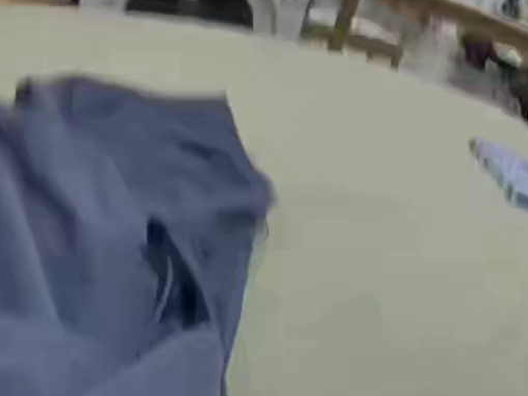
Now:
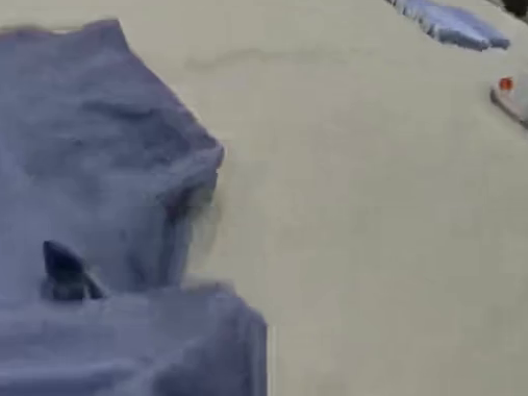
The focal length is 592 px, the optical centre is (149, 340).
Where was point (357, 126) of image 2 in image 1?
[428, 299]
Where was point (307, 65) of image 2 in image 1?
[387, 217]
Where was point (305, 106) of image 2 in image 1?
[381, 268]
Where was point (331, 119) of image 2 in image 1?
[404, 287]
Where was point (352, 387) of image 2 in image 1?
out of view
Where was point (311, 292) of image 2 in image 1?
out of view
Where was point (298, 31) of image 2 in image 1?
[382, 174]
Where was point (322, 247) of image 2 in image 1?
out of view
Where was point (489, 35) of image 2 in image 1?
out of view
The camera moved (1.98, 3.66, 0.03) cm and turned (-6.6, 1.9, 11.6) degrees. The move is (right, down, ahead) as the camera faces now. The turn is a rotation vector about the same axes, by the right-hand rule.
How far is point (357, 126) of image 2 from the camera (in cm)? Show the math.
Match in image 1: (428, 299)
Lens distortion: too large to triangulate
Estimated depth ≈ 34.8 cm
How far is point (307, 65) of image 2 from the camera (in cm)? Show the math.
Match in image 1: (387, 217)
Lens distortion: too large to triangulate
Estimated depth ≈ 42.1 cm
